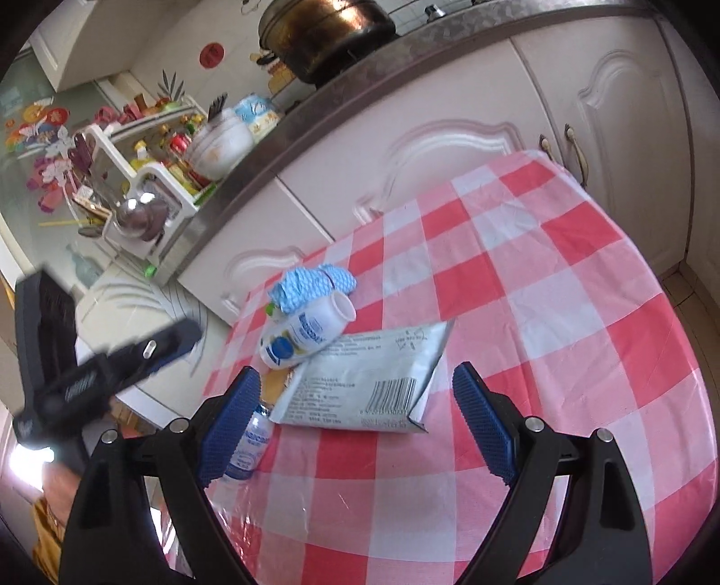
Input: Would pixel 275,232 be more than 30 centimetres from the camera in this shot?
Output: yep
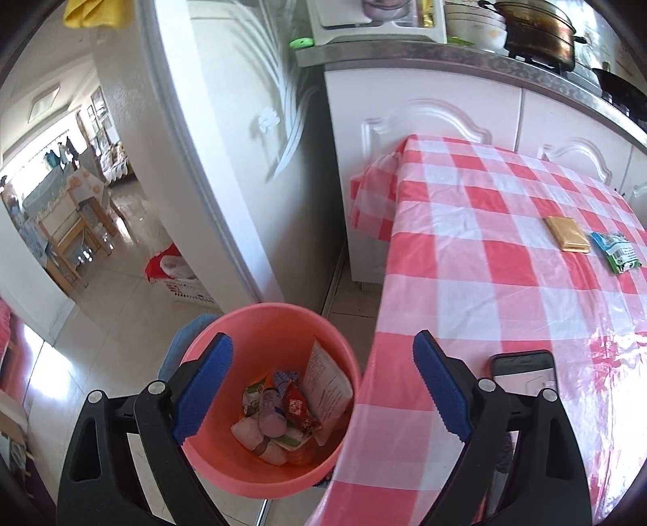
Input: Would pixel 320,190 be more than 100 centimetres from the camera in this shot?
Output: nope
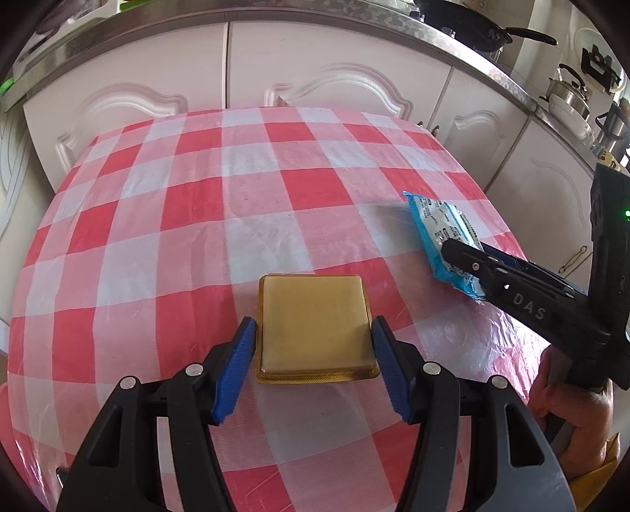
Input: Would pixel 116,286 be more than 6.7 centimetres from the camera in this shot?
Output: yep
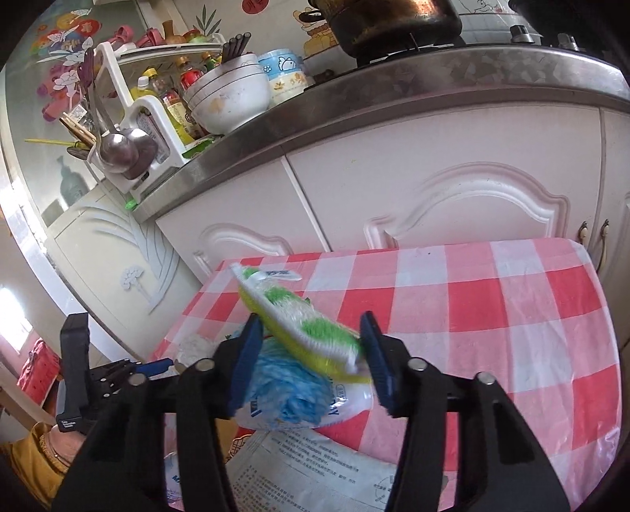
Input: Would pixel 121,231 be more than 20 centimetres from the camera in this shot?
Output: yep
